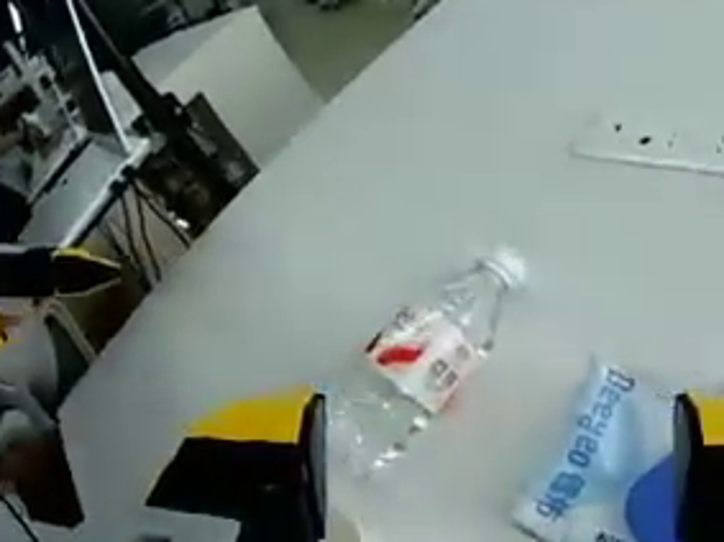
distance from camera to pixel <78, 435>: 0.580 metres
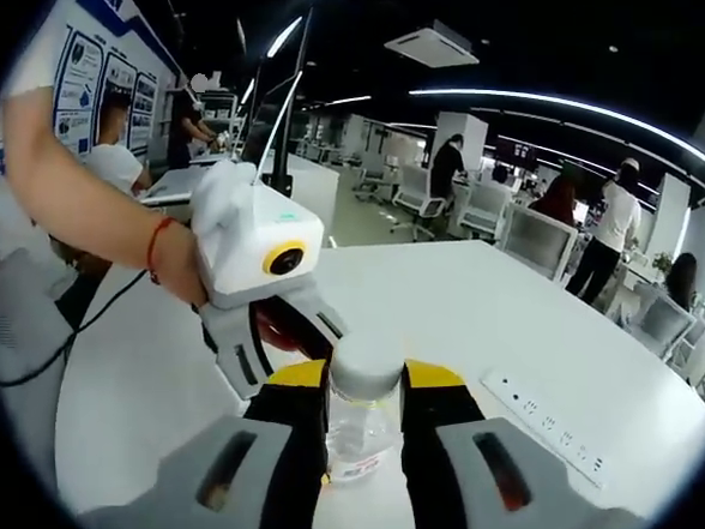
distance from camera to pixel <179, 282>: 0.153 metres
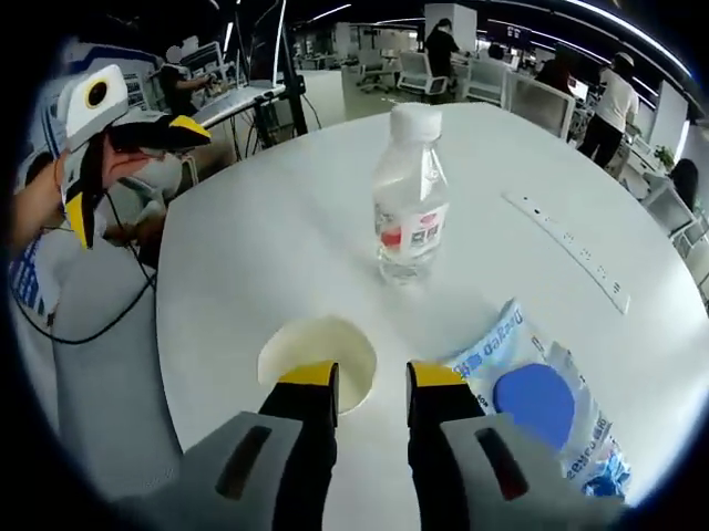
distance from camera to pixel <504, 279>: 0.238 metres
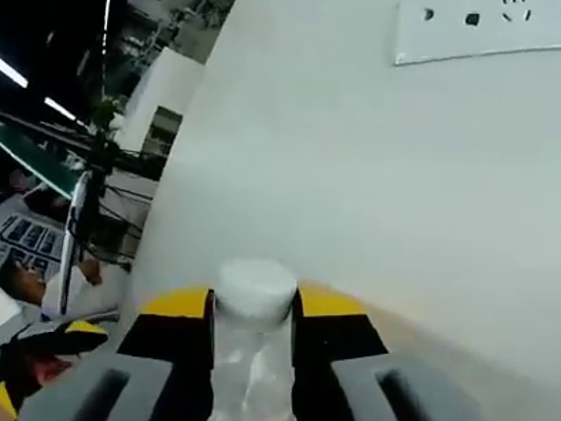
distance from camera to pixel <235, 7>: 0.490 metres
